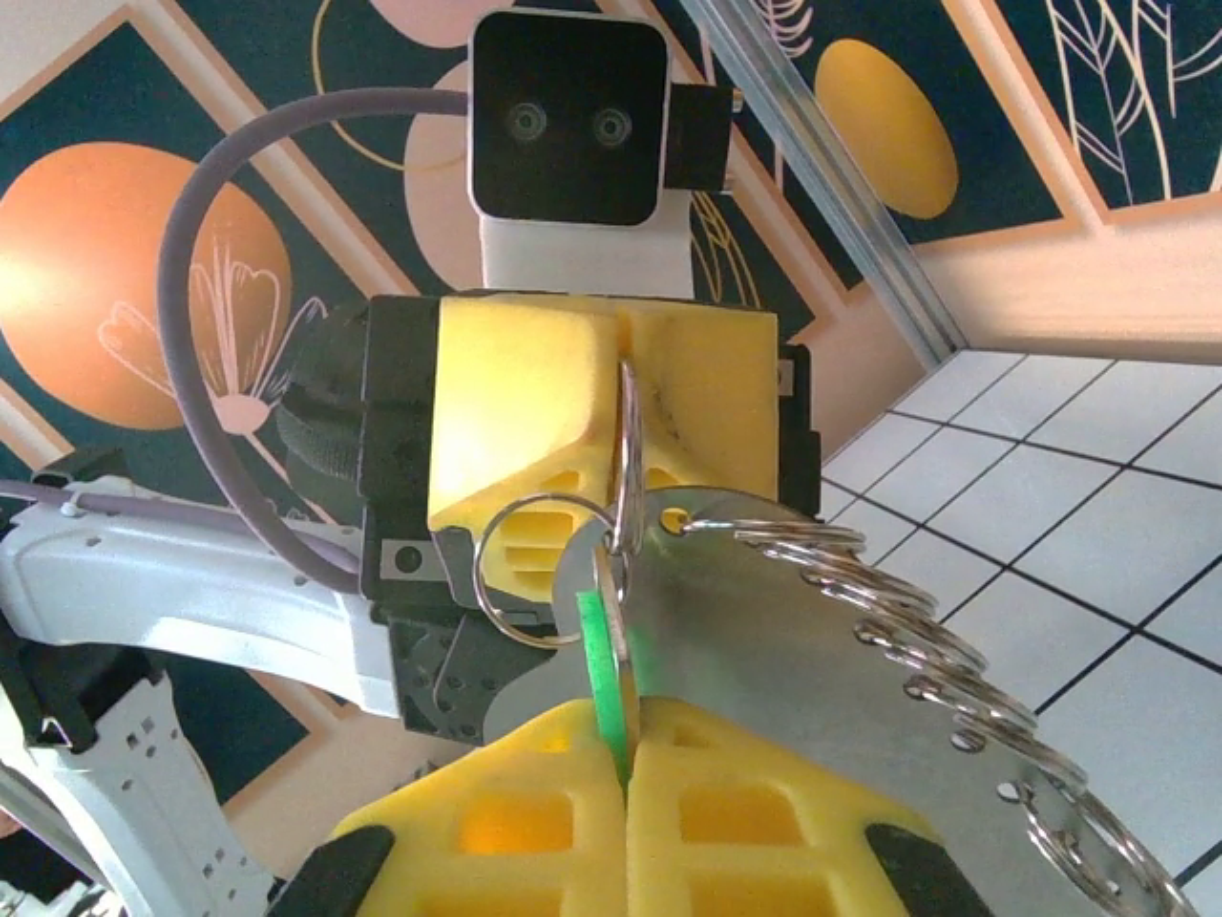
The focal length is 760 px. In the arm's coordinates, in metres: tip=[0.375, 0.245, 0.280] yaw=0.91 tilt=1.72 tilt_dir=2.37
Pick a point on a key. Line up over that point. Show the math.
Key: at (608, 669)
Going straight down, the gripper lands: below the picture
Error right in the picture ~ 0.007 m
Error up in the picture ~ -0.009 m, after correcting for the viewing angle (in raw pixels, the point is above the landing spot)
Picture right, in the arm's axes = (cos(yaw), sin(yaw)) = (cos(0.91), sin(0.91)) = (0.614, 0.790)
Picture up, in the arm's axes = (-sin(yaw), cos(yaw)) = (-0.790, 0.614)
Move = error right * picture right + error up * picture up = 0.007 * (0.614, 0.790) + (-0.009) * (-0.790, 0.614) = (0.011, 0.000) m
Target = tip + move = (0.375, 0.245) + (0.011, 0.000) = (0.386, 0.245) m
Distance to move = sqrt(0.011**2 + 0.000**2) = 0.011 m
Lined up before moving (within 0.02 m)? 0.011 < 0.02, so yes
